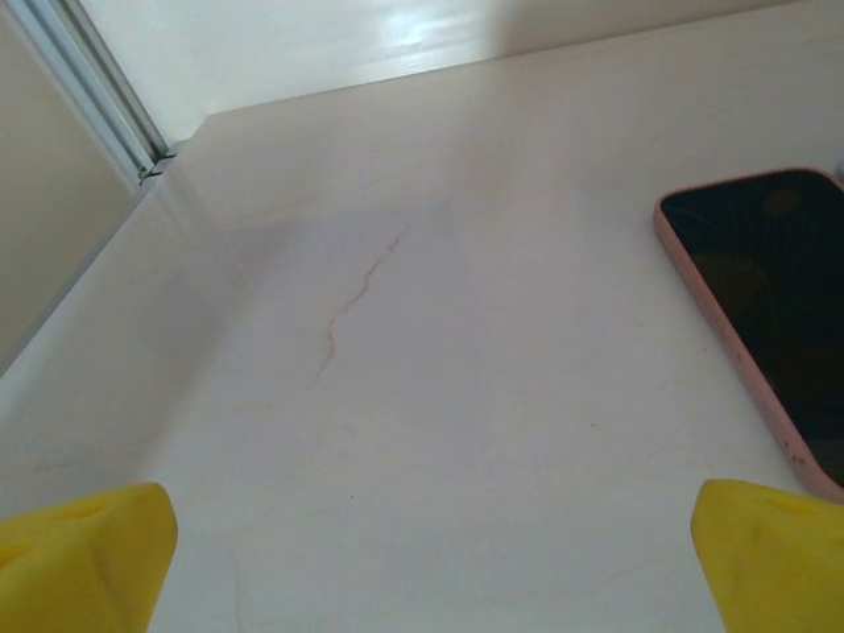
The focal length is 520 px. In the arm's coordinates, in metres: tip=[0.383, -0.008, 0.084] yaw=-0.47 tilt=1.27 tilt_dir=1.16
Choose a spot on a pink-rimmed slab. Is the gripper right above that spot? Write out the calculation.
Pink-rimmed slab: pixel (772, 318)
Spot straight below the gripper: (480, 629)
Error right in the picture ≈ 0.110 m
Error up in the picture ≈ 0.085 m
Picture right, in the arm's axes = (cos(yaw), sin(yaw)) = (cos(-0.47), sin(-0.47)) = (0.892, -0.453)
Picture up, in the arm's axes = (-sin(yaw), cos(yaw)) = (0.453, 0.892)
Move = error right × picture right + error up × picture up = 0.110 × (0.892, -0.453) + 0.085 × (0.453, 0.892) = (0.137, 0.026) m
Goal = tip + move = (0.383, -0.008) + (0.137, 0.026) = (0.520, 0.018) m
Distance to move = √(0.137² + 0.026²) = 0.139 m
Lined up (within 0.02 m)? 0.139 ≥ 0.02, so no
